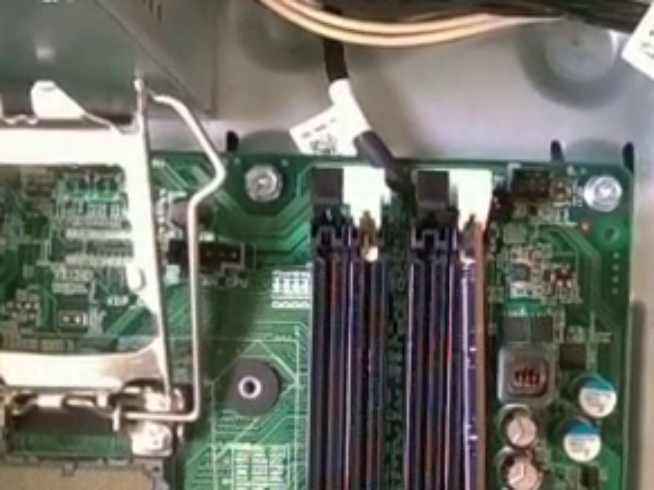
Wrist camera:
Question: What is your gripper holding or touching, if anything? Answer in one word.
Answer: Nothing

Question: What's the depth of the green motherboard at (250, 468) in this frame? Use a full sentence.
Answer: Seen from the camera, the green motherboard at (250, 468) lies at a depth of 18.9 cm.

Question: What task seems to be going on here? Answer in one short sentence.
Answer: It may be computer assembly, repair or inspection, but no action is clearly visible.

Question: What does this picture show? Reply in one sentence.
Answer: It shows a close-up of a green circuit board inside a metal case, with memory slots, a metal processor bracket, capacitors and some cables.

